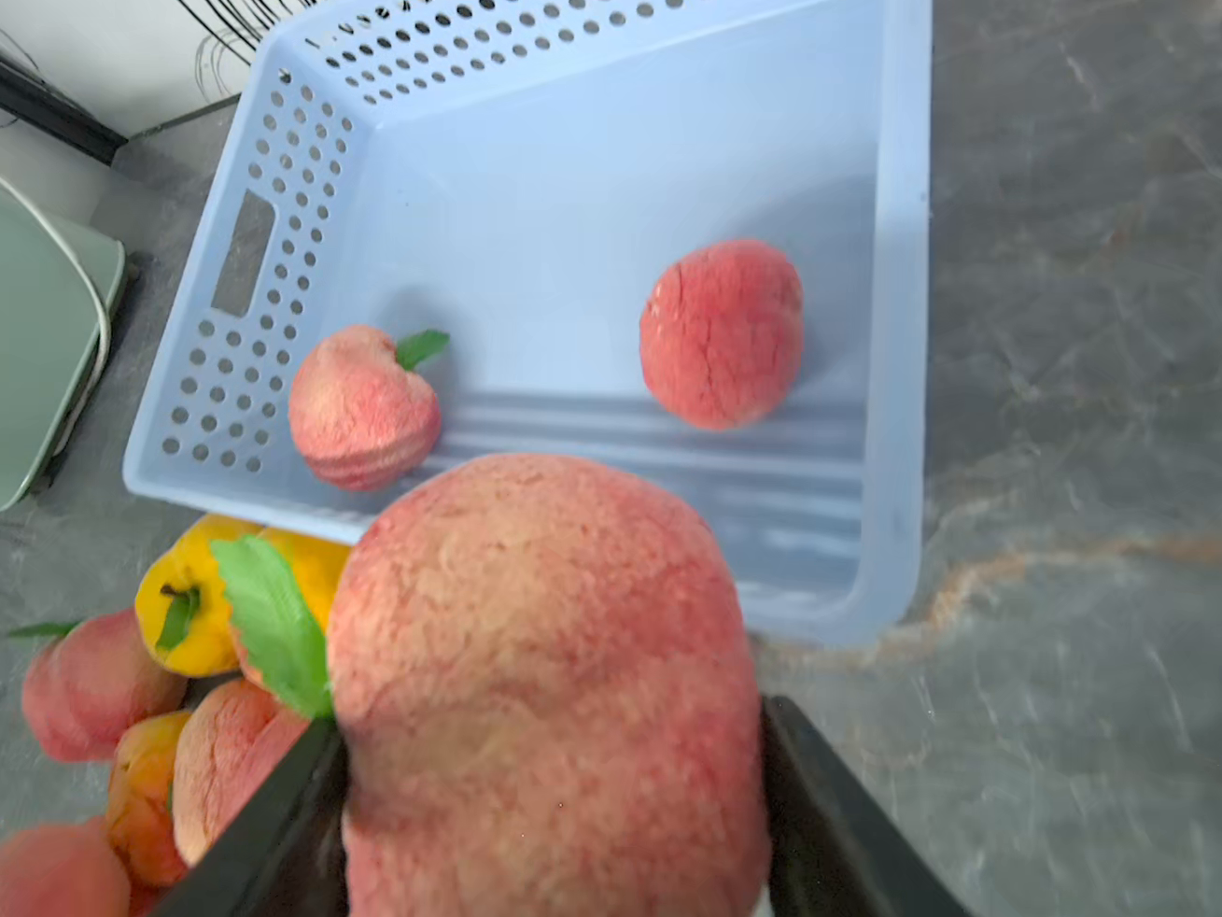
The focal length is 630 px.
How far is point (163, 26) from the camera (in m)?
0.549
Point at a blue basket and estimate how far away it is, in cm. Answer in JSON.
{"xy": [629, 80], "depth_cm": 31.6}
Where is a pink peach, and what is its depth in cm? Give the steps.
Position in the image: (723, 310)
Edges: (640, 334), (802, 334)
Size in the image = 802 - 640 = 162 px
Physical size ≈ 5.0 cm
Depth = focal length · physical size / size in the image = 630 · 5.0 / 162 = 19.4 cm
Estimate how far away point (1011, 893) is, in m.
0.169
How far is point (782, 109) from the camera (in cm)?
26.8
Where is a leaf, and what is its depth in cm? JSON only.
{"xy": [424, 345], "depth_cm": 31.3}
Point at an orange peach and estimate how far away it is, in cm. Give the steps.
Position in the image: (536, 625)
Edges: (336, 712), (755, 683)
Size in the image = √((755 - 336)² + (712 - 683)²) = 420 px
Physical size ≈ 5.3 cm
Depth = focal length · physical size / size in the image = 630 · 5.3 / 420 = 8.0 cm
